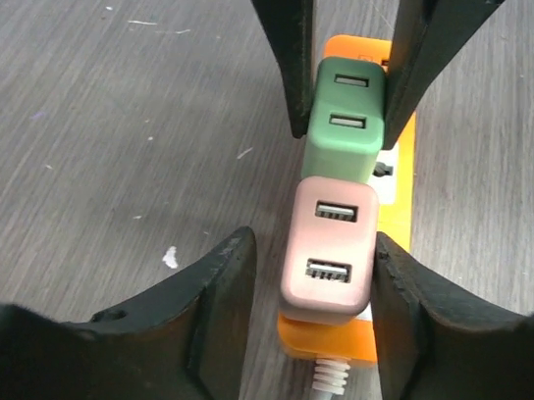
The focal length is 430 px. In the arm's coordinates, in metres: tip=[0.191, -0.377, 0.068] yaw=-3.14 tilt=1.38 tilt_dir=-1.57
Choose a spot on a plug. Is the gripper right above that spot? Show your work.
Plug: pixel (331, 247)
Going straight down, the gripper lands at: (310, 239)
Gap right in the image ~ 0.005 m
Gap up in the image ~ -0.013 m
Image right, in the arm's axes = (cos(yaw), sin(yaw)) = (cos(-3.14), sin(-3.14)) = (-1.000, -0.002)
Image up, in the arm's axes = (-sin(yaw), cos(yaw)) = (0.002, -1.000)
Move = gap right * image right + gap up * image up = 0.005 * (-1.000, -0.002) + (-0.013) * (0.002, -1.000) = (-0.005, 0.013) m
Target = tip + move = (0.191, -0.377) + (-0.005, 0.013) = (0.186, -0.364) m
Length of the move = sqrt((-0.005)**2 + 0.013**2) = 0.014 m
Lined up (within 0.02 m)? 0.014 < 0.02, so yes
